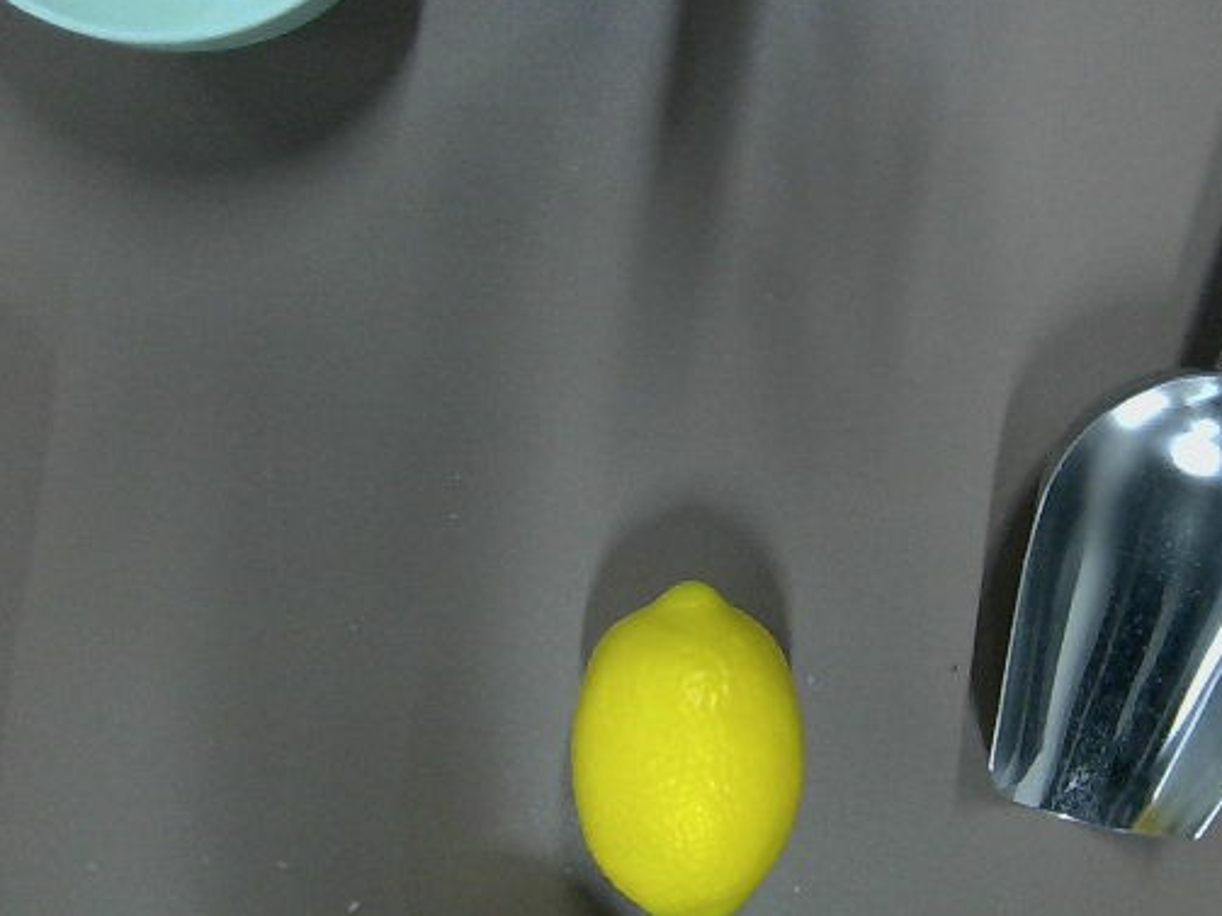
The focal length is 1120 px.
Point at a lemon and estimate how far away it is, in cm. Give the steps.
Location: (686, 737)
Edges: (572, 755), (802, 755)
Span in pixels = 802 - 572 = 230 px
Physical span ≈ 6.2 cm
Depth = focal length × physical span / span in pixels = 1120 × 6.2 / 230 = 30.2 cm
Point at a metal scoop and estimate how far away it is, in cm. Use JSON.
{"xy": [1206, 521], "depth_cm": 33.0}
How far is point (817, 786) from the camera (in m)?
0.351
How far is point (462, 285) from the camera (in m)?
0.347
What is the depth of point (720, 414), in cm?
35.2
